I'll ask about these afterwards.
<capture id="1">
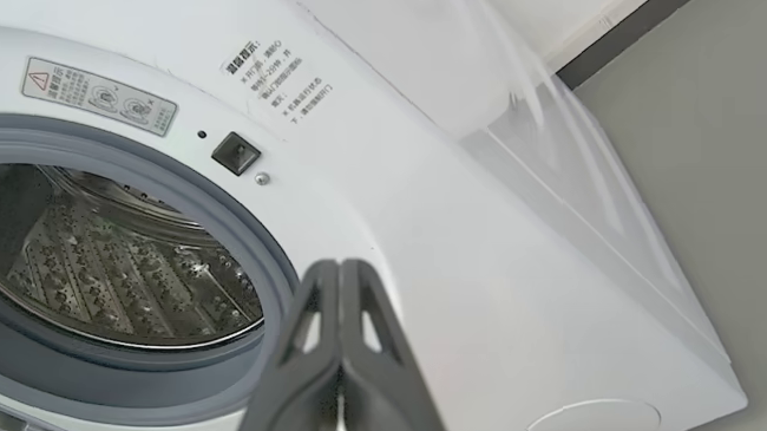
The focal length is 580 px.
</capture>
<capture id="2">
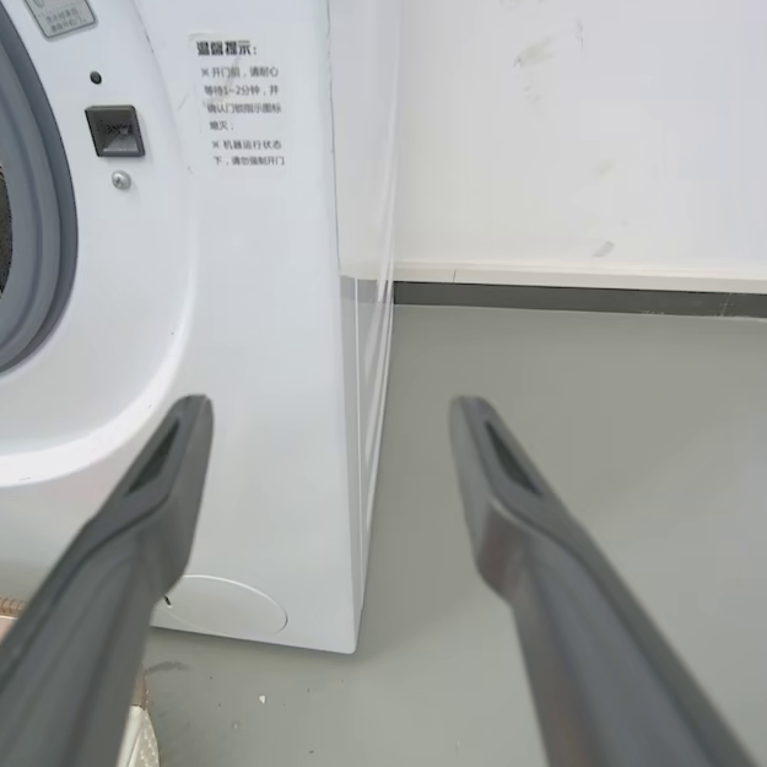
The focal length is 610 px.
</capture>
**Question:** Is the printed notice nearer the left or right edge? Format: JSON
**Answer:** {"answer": "left"}

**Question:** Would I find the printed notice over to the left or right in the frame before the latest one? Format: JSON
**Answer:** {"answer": "left"}

